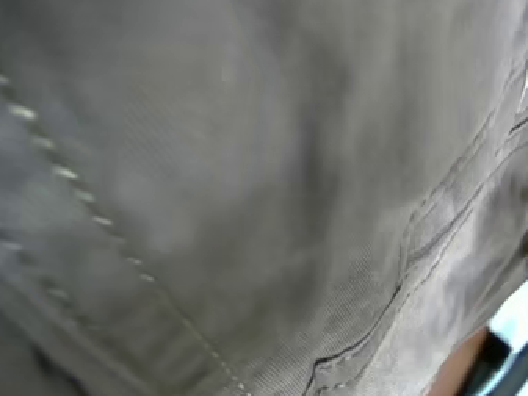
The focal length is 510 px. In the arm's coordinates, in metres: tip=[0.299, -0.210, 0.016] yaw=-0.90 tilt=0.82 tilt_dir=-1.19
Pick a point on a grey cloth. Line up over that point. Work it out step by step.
Grey cloth: at (226, 110)
Spot straight below the gripper: (222, 257)
Error right in the image ≈ 0.007 m
Error up in the image ≈ 0.036 m
Image right, in the arm's axes = (cos(yaw), sin(yaw)) = (cos(-0.90), sin(-0.90)) = (0.622, -0.783)
Image up, in the arm's axes = (-sin(yaw), cos(yaw)) = (0.783, 0.622)
Move = error right × image right + error up × image up = 0.007 × (0.622, -0.783) + 0.036 × (0.783, 0.622) = (0.033, 0.017) m
Target = tip + move = (0.299, -0.210) + (0.033, 0.017) = (0.332, -0.193) m
Distance to move = √(0.033² + 0.017²) = 0.037 m
Lined up already (within 0.02 m)? 0.037 ≥ 0.02, so no
